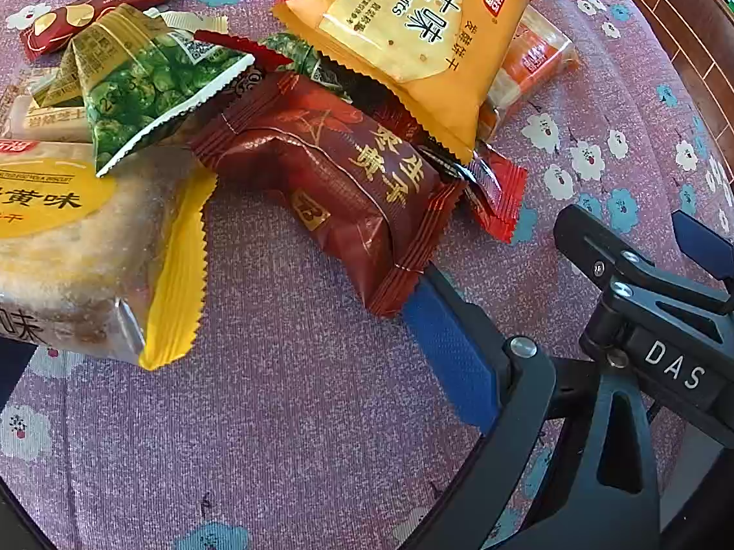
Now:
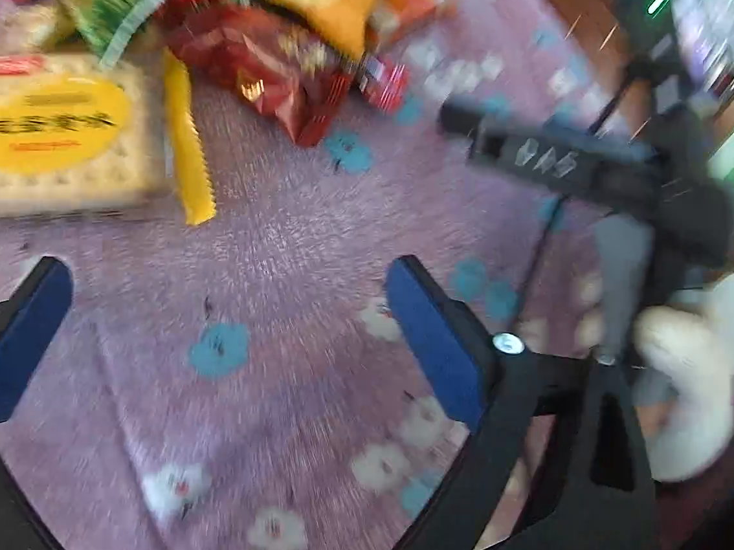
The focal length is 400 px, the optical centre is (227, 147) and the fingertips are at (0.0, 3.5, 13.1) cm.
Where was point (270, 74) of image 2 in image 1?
[340, 202]
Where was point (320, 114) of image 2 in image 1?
[407, 259]
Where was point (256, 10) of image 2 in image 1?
[328, 88]
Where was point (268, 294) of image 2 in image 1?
[285, 497]
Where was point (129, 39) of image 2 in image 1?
[146, 134]
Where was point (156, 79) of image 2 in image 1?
[172, 183]
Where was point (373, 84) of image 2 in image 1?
[482, 199]
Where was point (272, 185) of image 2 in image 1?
[323, 357]
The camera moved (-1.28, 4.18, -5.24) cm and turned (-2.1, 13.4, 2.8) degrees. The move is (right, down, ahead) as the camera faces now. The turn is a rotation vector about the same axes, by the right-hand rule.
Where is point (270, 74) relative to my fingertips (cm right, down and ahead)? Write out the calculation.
Same point in image 1: (340, 202)
Lens distortion: small
Corrected for the turn = (340, 202) rotated by (2.1, -13.4, -2.8) degrees = (245, 182)
Shift in y = 182 − 74 = 108 px
Pixels from centre = 182 − 147 = 35 px
Depth = (focal length × move down − pixels from centre × move ahead) / shift = (400 × 4.18 − 35 × (-5.24)) / 108 = (1672 − (-183.4)) / 108 = 1855.4 / 108 = 17.2 cm
Right of the camera = (x − centre x) × depth / focal length = (270 − 227) × 17.2 / 400 = 1.8 cm
Down from the camera = (y − centre y) × depth / focal length = (74 − 147) × 17.2 / 400 = -3.1 cm
From the fingertips = (right, down, depth) − fingertips = (1.8, -3.1, 17.2) − (0.0, 3.5, 13.1) = (1.8, -6.6, 4.1) cm
Between the fingers? no
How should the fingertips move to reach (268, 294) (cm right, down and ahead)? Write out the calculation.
Same point in image 1: (285, 497)
Lens distortion: too large to triangulate
Depth by eye ≈ 13.7 cm
Right of the camera ≈ 1.5 cm
Down from the camera ≈ 5.3 cm
From the fingertips = (right, down, depth) − fingertips = (1.5, 5.3, 13.7) − (0.0, 3.5, 13.1) = (1.5, 1.8, 0.6) cm
Between the fingers? no
